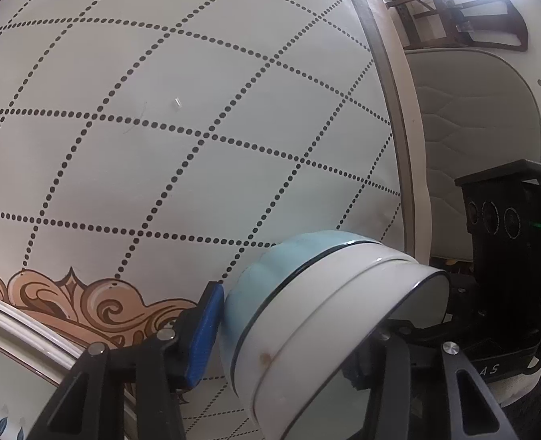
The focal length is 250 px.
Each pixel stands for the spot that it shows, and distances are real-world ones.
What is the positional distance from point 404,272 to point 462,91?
36.0 centimetres

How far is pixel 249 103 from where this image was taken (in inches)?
4.71

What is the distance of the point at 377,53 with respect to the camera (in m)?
0.15

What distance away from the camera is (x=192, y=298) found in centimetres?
13.0

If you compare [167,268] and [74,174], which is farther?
[167,268]

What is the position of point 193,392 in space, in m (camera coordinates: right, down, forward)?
(-0.058, 0.129, 0.144)

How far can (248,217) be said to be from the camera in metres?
0.14

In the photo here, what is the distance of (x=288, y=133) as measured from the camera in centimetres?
13.4

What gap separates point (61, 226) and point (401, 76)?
26.8cm

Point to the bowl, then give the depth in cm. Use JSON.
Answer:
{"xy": [334, 335], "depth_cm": 6.5}

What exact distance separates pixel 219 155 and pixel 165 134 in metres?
0.03

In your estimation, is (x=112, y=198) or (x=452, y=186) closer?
(x=112, y=198)

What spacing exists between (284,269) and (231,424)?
0.643ft

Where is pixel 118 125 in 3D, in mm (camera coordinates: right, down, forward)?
(-71, -45, 93)

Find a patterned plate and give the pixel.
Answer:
[10,351]

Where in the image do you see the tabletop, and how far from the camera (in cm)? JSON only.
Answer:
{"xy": [150, 131], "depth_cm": 10.1}

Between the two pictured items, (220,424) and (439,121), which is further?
(439,121)

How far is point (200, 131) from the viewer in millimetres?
112

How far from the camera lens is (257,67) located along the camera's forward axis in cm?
11.6

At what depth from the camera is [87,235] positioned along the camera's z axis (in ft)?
0.32
